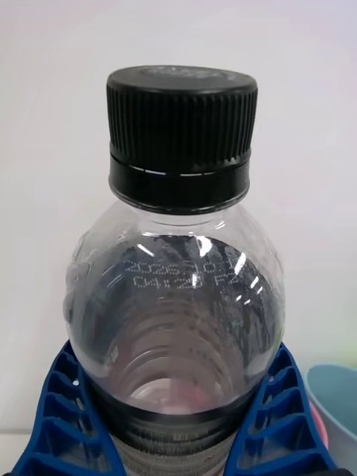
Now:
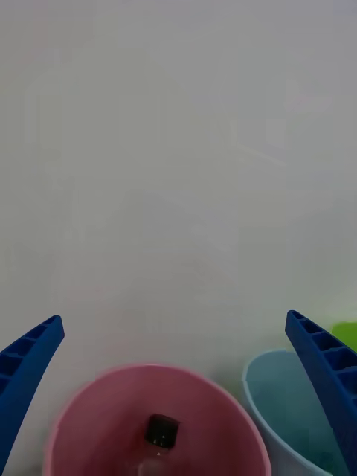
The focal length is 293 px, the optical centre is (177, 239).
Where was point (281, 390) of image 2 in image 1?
[331, 404]
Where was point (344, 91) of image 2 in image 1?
out of view
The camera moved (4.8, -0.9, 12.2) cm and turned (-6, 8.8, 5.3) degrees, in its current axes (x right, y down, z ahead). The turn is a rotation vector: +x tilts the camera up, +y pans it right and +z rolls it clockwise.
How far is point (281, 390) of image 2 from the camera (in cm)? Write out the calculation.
Match in image 1: (331, 404)
Lens distortion: small
Corrected for the turn = (331, 404) rotated by (6, -8.8, -5.3) degrees = (283, 346)
Parallax in y = 346 - 390 = -44 px
Pixels from centre = 346 - 239 = 107 px
Depth = (focal length · move down - pixels from centre · move ahead) / parallax = (293 · (-0.9) - 107 · 12.2) / (-44) = (-263.7 - 1305.4) / (-44) = -1569.1 / (-44) = 35.7 cm
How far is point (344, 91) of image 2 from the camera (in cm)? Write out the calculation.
Match in image 1: out of view, so can't triangulate
Estimated depth ≈ 35.0 cm
